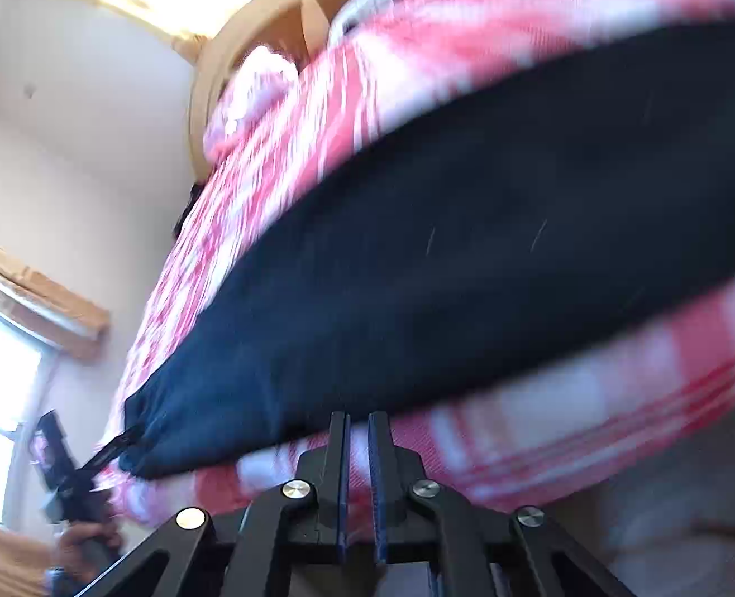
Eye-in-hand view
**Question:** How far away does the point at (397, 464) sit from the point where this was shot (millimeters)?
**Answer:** 86 millimeters

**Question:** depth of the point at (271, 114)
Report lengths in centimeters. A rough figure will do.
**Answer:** 116 centimeters

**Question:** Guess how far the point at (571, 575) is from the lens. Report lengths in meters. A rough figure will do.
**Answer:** 0.04 meters

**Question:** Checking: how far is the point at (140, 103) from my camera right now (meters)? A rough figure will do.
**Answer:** 1.50 meters

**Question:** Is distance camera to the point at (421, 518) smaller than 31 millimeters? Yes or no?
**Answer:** no

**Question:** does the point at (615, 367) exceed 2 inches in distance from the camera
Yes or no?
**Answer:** yes

